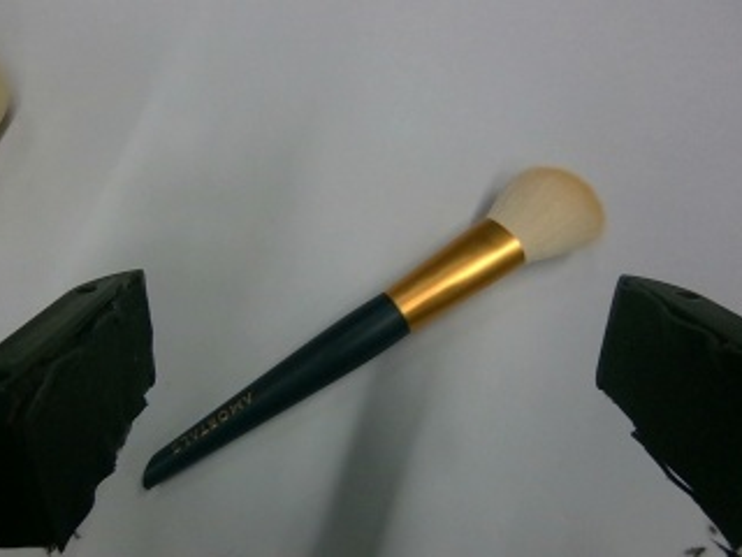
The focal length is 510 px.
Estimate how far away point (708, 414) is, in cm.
7.0
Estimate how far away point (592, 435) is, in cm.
16.9
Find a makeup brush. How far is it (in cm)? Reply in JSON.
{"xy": [546, 216], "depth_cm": 16.4}
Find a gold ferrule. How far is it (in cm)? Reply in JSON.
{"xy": [481, 256], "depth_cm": 16.7}
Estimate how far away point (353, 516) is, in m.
0.16
